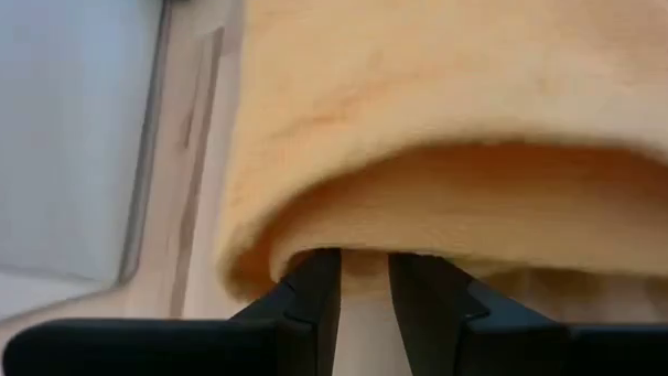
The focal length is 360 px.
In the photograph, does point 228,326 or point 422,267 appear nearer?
point 228,326

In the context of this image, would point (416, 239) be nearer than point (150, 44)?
Yes

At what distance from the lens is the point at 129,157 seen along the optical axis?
224 mm

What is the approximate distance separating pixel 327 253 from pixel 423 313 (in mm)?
26

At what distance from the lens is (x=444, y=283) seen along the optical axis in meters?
0.072

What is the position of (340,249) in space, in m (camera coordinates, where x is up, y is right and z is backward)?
(-0.016, 0.002, -0.091)

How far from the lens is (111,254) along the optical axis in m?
0.195

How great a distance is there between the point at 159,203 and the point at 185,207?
25 mm

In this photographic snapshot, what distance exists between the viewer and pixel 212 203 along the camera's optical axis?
19.5 centimetres

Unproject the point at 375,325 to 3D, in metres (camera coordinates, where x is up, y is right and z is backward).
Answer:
(-0.049, 0.015, -0.125)

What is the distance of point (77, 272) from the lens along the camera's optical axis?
17.7cm

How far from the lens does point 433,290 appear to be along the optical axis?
0.071 metres

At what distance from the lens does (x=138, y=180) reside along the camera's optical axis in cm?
22.5

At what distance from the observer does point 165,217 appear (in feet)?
0.686

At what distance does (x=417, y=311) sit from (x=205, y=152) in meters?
0.171

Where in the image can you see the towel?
(420, 156)

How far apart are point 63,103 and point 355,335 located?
19.9 cm

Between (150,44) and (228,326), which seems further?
(150,44)
